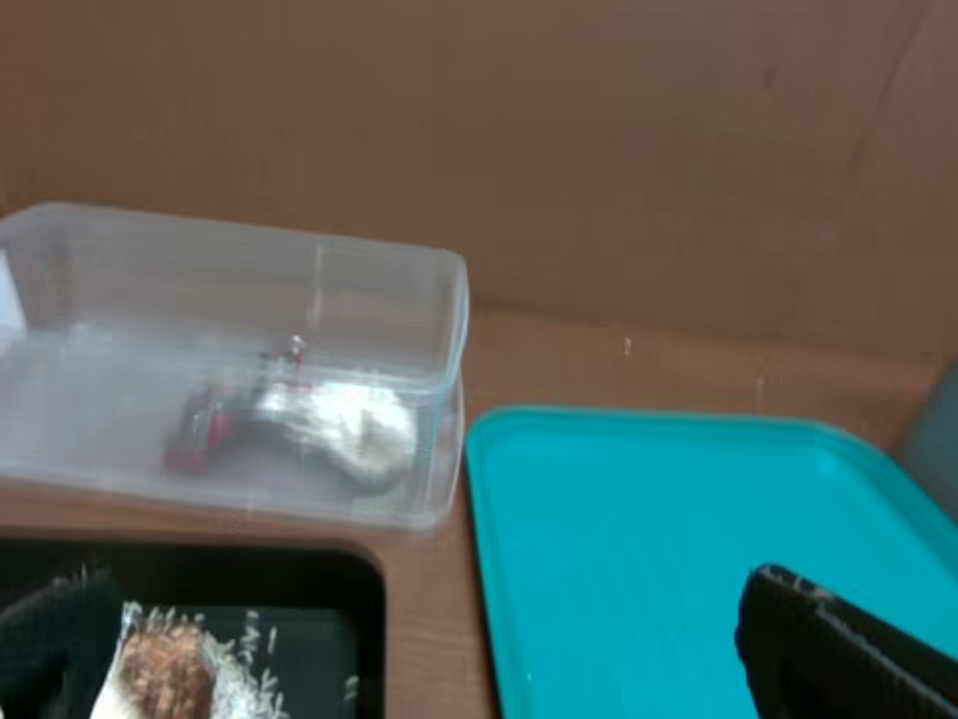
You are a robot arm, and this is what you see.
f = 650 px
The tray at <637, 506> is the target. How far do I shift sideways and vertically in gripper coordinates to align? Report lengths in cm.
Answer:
right 12.8 cm, then down 18.9 cm
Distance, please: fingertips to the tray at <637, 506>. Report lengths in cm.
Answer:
34.3 cm
